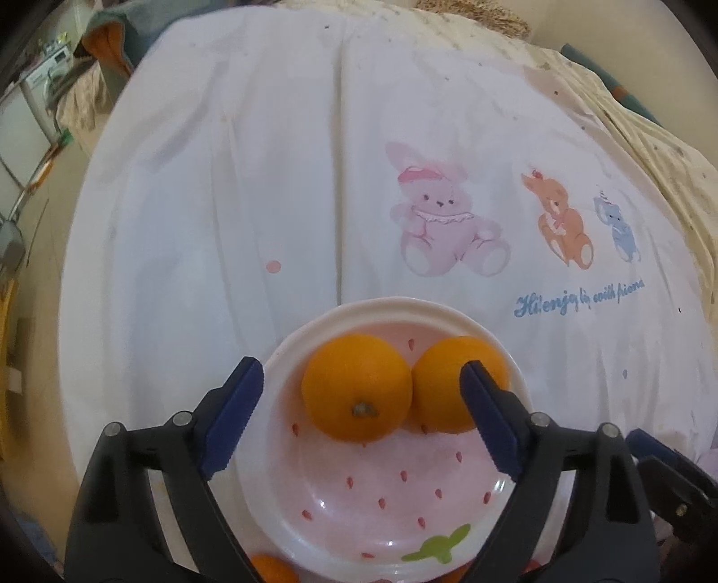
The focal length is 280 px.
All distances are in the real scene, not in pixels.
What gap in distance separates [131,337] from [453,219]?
0.894 feet

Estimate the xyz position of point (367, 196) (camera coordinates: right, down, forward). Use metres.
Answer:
(0.006, -0.079, 0.228)

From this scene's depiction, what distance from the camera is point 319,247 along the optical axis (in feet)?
0.66

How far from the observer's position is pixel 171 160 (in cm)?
18.8

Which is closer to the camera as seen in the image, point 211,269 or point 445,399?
point 445,399

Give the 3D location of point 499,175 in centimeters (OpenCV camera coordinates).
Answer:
(16.0, -13.0, 27.1)

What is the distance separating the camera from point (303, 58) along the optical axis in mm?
300

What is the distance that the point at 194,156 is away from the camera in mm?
204

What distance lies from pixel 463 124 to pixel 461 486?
394 mm

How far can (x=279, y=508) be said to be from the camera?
11.6cm

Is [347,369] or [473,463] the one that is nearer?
[347,369]

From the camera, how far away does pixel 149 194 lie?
16.7 centimetres

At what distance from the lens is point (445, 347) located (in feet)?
0.49

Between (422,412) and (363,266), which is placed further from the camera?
(363,266)

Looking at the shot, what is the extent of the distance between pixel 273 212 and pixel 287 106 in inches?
6.05

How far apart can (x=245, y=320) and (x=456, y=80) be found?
489mm

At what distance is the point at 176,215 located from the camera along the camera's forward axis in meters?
0.18

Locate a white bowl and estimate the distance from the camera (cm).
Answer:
[404, 306], 18.1 cm
